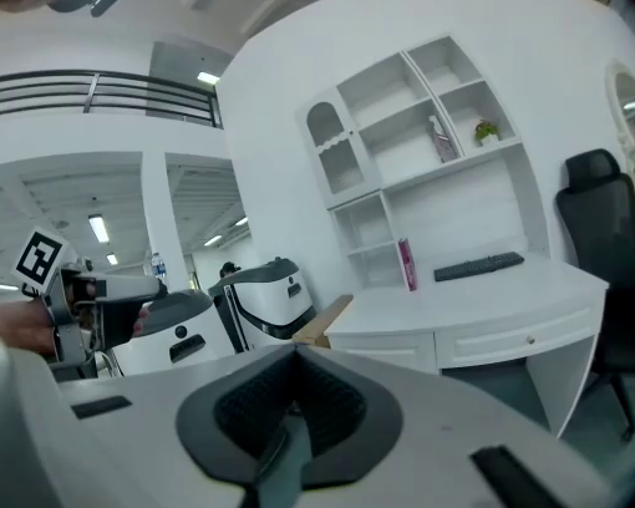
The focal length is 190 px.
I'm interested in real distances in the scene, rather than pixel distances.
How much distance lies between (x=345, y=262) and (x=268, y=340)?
2.345 feet

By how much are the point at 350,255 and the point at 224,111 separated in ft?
8.139

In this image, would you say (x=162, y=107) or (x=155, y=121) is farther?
(x=162, y=107)

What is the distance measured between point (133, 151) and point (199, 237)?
477.2 centimetres

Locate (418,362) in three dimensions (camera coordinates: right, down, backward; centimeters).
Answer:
(37.0, 38.6, -58.9)

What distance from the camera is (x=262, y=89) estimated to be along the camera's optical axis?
149.9 cm

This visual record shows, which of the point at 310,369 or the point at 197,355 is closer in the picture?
the point at 310,369

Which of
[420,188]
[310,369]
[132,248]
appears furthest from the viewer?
[132,248]

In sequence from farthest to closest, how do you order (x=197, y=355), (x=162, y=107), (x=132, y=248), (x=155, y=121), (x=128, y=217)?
(x=132, y=248) > (x=128, y=217) > (x=162, y=107) > (x=155, y=121) > (x=197, y=355)

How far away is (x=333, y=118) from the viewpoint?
0.984m

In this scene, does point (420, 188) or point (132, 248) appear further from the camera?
point (132, 248)

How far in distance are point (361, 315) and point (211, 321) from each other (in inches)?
27.72

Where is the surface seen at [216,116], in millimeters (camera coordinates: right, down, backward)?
(-1439, -2043, -2122)

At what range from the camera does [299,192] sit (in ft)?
5.025

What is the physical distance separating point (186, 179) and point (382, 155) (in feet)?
9.005

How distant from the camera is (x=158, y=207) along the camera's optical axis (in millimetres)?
1320

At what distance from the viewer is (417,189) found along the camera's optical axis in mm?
1065

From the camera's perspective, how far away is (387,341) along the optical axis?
24.97 inches

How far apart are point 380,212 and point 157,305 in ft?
4.328

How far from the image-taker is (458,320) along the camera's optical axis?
51.9 cm

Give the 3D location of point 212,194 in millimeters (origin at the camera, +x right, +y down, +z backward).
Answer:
(-2016, -1155, -3177)

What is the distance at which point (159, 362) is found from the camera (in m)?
0.525

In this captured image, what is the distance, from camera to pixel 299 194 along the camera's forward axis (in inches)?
60.54
